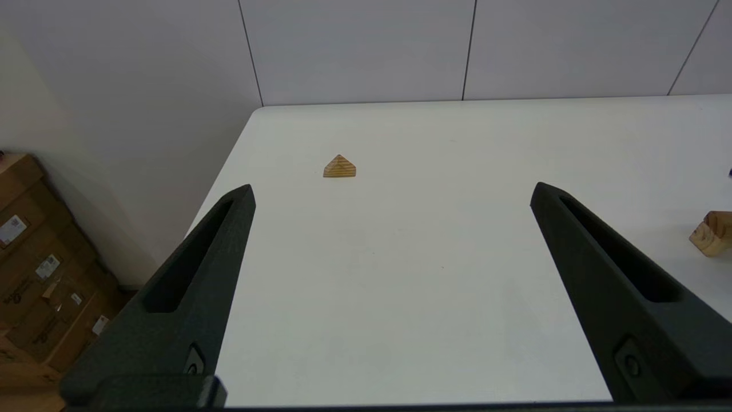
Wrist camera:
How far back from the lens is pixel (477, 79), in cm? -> 70.0 centimeters.
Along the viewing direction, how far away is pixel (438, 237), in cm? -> 44.7 centimeters.
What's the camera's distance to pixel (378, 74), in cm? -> 69.4 centimeters.
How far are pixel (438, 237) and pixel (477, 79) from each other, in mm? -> 399 millimeters.
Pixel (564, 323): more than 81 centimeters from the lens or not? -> No.
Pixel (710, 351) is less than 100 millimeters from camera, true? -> Yes.
